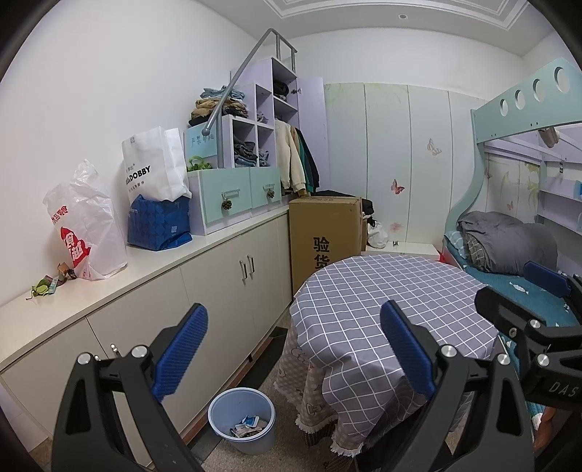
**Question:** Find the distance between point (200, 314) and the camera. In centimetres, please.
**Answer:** About 10.7 centimetres from the camera.

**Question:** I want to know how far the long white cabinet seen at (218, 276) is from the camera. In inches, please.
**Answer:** Depth: 34.8 inches.

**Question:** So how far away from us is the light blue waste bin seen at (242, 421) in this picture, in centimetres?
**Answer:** Approximately 72.6 centimetres.

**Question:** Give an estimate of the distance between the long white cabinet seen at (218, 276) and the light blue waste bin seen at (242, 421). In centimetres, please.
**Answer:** 66.6 centimetres

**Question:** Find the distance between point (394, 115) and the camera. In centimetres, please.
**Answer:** Maybe 156.6 centimetres.

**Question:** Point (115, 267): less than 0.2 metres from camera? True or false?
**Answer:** false

